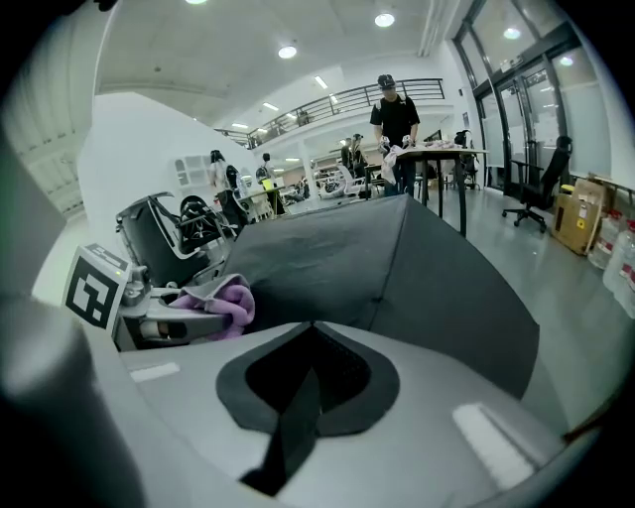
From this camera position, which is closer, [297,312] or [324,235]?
[297,312]

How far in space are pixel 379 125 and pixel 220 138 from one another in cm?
394.7

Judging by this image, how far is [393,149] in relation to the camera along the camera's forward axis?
3.842 ft

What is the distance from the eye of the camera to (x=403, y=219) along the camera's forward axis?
0.20 metres

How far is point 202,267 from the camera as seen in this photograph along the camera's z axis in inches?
66.07

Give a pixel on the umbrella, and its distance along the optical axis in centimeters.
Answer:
(418, 269), 15.3 centimeters

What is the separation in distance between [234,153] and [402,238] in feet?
16.36

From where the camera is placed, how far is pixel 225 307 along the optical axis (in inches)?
6.30

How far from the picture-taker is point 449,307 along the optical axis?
12.9cm

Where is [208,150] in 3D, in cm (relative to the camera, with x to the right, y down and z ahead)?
(-251.4, -235.8, 279.9)

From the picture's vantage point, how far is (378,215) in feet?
0.71

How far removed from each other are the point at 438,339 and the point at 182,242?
5.379 feet

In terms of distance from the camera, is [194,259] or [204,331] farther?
[194,259]

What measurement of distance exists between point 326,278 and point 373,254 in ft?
0.20

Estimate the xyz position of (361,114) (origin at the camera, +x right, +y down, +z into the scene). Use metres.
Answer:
(1.547, -4.321, 3.785)

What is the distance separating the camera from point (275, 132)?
5163 millimetres

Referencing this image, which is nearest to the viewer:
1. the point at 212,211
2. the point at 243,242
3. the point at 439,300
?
the point at 439,300

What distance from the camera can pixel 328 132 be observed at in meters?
4.60
